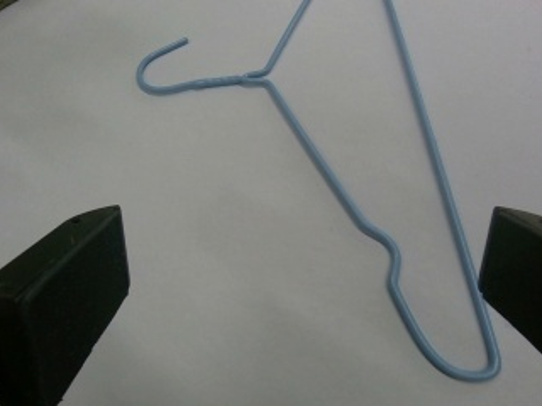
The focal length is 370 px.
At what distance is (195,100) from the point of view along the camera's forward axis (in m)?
0.264

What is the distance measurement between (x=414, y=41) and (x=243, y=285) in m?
0.216

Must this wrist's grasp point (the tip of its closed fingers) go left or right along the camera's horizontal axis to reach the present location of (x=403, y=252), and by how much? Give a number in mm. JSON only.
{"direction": "right", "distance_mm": 63}

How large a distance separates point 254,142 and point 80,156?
12.0 cm

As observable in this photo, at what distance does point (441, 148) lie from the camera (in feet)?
0.739

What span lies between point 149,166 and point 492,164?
0.210 m

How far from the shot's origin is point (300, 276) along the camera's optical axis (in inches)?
7.72

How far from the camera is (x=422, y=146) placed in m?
0.227

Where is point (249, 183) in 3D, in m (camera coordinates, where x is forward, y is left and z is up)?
(0.227, 0.013, 0.012)

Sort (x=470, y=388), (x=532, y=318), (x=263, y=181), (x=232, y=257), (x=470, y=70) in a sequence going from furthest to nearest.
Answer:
(x=470, y=70) > (x=263, y=181) > (x=232, y=257) > (x=470, y=388) > (x=532, y=318)

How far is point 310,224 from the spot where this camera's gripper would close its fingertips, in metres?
0.099

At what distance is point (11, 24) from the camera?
1.075ft

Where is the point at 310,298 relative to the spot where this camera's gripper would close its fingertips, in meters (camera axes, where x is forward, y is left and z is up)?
(0.078, -0.013, -0.043)

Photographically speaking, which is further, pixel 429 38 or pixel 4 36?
pixel 4 36

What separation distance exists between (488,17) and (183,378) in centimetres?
32.0

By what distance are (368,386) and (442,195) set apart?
11.2 centimetres

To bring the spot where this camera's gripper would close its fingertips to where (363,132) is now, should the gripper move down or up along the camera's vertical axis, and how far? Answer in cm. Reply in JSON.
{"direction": "up", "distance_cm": 5.1}

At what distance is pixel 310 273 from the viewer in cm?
19.7

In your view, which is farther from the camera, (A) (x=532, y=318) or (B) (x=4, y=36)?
(B) (x=4, y=36)

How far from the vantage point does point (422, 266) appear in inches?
7.58

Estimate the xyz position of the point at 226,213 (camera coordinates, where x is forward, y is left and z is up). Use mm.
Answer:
(218, 27, -7)

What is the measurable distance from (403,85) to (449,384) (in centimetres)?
18.5

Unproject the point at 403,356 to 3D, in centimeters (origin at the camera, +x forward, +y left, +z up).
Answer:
(17.4, -6.3, -7.2)

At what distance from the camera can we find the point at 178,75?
278mm

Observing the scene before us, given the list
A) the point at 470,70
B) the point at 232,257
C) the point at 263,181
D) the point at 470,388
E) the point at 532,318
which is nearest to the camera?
the point at 532,318

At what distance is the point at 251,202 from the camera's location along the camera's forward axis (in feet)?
0.723

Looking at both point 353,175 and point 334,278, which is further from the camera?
point 353,175
